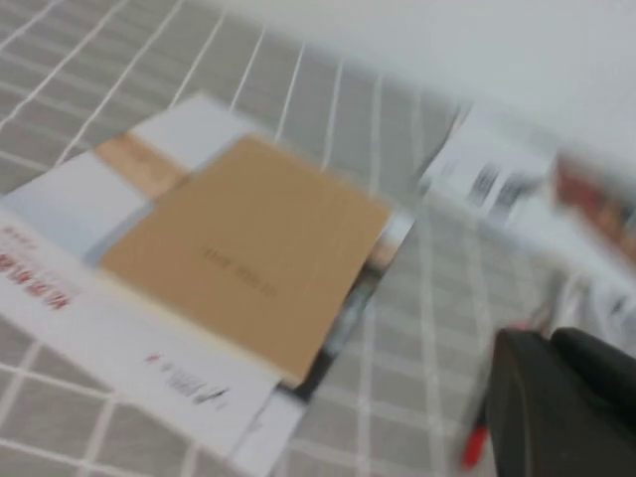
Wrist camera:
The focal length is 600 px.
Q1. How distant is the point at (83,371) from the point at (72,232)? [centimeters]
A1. 10.2 cm.

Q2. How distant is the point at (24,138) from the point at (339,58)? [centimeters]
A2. 38.9 cm.

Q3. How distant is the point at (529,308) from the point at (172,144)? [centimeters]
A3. 31.7 cm.

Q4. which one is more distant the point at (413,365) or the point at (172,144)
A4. The point at (172,144).

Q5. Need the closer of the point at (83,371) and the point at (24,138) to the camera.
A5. The point at (83,371).

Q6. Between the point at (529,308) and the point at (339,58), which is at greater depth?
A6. The point at (339,58).

